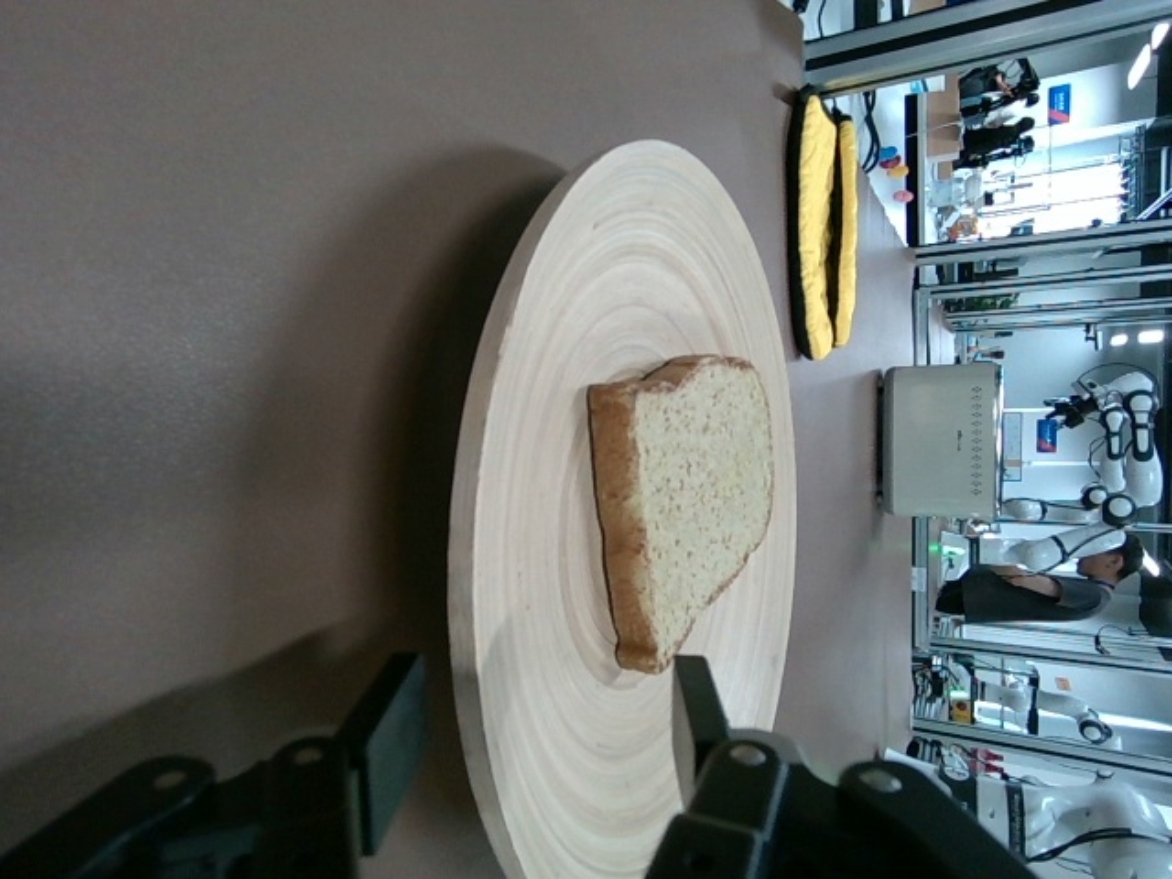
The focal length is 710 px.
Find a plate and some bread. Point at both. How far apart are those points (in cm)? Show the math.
Plate: pixel (632, 273), depth ≈ 27.7 cm
Bread: pixel (682, 444), depth ≈ 29.7 cm
Difference in the image plane ≈ 7.0 cm
Depth difference = 29.7 - 27.7 = 2.0 cm
Straight-line distance = √(difference in the image plane² + depth difference²) = √(7.0² + 2.0²) = 7.3 cm
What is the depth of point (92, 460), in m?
0.131
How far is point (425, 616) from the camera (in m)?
0.211
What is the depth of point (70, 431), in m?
0.128
